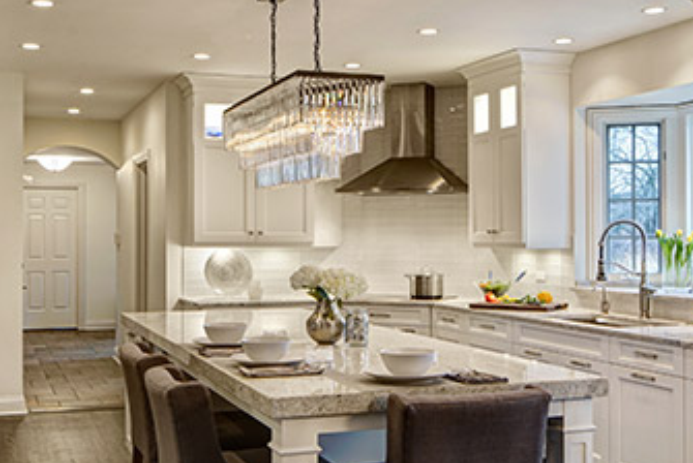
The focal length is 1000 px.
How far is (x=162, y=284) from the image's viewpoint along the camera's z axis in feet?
26.8

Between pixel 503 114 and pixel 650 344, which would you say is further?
pixel 503 114

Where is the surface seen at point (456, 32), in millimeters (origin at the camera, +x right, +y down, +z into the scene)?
(649, -1173, 5964)

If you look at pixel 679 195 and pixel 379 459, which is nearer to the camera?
pixel 379 459

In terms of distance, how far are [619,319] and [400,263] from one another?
9.48 ft

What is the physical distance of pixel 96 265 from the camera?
15082mm

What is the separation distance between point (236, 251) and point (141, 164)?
1833 mm

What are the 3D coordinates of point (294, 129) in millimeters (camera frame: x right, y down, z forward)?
(-234, -466, 4648)

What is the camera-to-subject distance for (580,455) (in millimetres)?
3058

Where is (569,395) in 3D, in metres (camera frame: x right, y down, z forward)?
(0.69, 0.51, 3.03)

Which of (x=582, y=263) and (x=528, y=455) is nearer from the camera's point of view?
(x=528, y=455)

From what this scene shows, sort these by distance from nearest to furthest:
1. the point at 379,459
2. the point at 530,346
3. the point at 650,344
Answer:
the point at 379,459, the point at 650,344, the point at 530,346

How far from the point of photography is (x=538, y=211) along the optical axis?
6.54 meters

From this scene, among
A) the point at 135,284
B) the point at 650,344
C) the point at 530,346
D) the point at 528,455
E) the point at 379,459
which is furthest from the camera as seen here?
the point at 135,284

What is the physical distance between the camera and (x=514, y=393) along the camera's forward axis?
2764 mm

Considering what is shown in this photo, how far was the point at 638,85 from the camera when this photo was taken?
593 centimetres

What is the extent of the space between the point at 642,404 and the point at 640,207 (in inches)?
72.8

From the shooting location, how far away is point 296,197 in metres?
7.81

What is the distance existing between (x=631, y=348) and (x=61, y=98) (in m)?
5.84

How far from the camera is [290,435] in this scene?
111 inches

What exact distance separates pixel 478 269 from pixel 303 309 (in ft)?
4.63

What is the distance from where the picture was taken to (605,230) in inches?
243

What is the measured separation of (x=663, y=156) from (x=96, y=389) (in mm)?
5337
